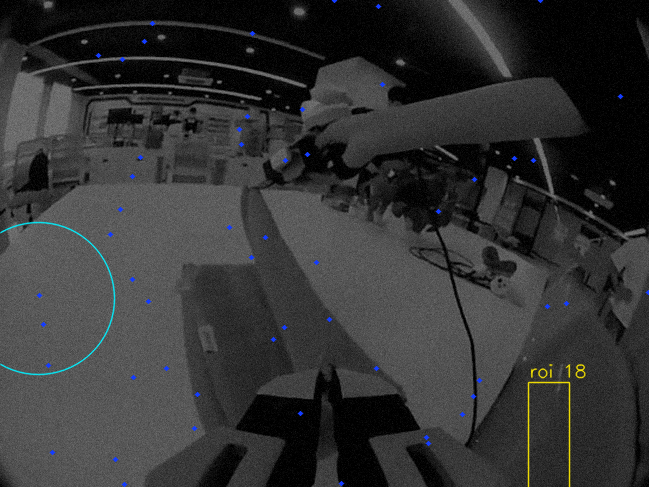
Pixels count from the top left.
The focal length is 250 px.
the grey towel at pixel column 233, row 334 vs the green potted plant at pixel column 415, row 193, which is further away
green potted plant
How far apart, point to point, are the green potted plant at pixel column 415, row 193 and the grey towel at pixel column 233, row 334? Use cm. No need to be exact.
73
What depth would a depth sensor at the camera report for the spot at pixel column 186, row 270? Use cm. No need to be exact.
38
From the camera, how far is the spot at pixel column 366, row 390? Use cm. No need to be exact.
8
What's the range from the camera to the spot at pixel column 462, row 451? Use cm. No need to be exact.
4
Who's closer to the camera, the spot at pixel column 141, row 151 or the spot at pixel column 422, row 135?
spot at pixel column 422, row 135
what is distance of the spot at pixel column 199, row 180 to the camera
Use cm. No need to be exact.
243
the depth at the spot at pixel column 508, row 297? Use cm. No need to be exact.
62
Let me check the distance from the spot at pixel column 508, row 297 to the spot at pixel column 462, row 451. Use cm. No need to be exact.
80
